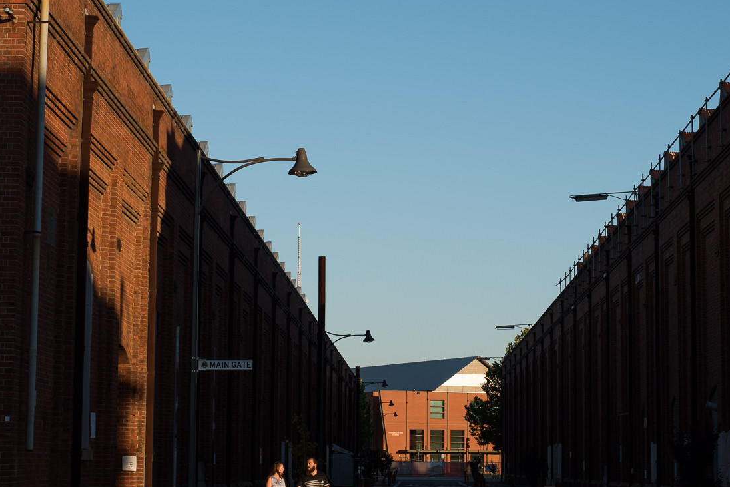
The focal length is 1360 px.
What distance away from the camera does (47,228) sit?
24.8m

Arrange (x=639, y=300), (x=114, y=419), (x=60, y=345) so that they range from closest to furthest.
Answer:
(x=60, y=345) < (x=114, y=419) < (x=639, y=300)

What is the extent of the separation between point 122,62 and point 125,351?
22.8ft

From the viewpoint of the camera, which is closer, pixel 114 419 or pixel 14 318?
pixel 14 318

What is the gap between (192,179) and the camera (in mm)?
41185

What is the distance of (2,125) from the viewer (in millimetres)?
22123

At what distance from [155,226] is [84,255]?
762 centimetres

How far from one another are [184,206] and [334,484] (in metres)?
22.7

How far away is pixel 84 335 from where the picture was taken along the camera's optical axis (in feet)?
89.5

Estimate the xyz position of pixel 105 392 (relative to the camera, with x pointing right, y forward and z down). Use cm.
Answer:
(-571, 3055, 326)

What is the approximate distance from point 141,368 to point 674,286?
21.6m

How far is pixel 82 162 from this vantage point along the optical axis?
27171 mm

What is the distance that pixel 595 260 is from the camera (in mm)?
67665

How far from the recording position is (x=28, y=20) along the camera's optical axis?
74.1 ft

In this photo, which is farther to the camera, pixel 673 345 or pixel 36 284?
pixel 673 345

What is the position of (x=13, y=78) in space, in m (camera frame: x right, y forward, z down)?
(-5.71, 22.33, -2.69)

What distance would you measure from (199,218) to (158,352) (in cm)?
1137

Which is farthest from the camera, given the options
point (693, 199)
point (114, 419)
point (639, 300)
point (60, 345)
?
point (639, 300)

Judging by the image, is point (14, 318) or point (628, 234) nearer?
point (14, 318)

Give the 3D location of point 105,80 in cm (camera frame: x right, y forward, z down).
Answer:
(-553, 2917, -347)

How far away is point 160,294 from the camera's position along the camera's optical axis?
36.4 metres

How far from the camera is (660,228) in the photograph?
165 ft

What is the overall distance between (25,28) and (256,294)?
33586mm
